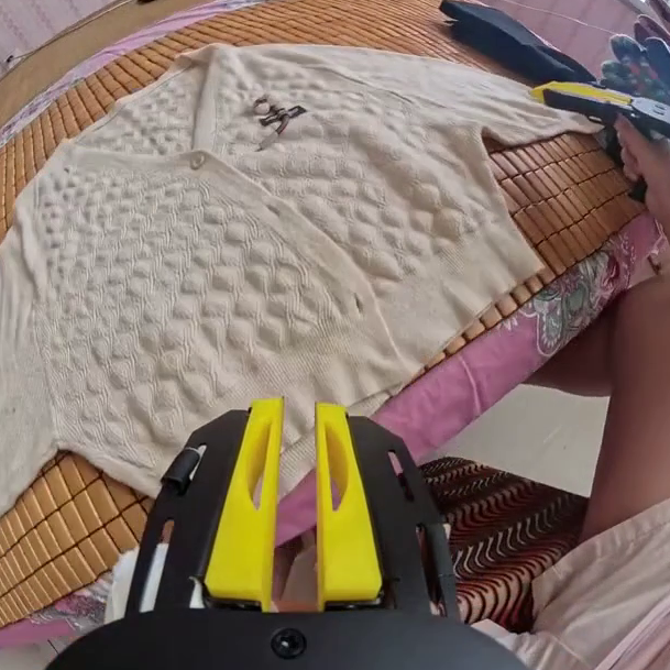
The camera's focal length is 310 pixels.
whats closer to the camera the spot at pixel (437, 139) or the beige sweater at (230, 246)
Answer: beige sweater at (230, 246)
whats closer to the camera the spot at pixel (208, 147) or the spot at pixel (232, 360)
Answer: spot at pixel (232, 360)
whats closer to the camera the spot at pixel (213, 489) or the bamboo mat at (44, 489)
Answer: spot at pixel (213, 489)
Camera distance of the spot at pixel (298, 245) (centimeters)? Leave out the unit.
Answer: 25.1
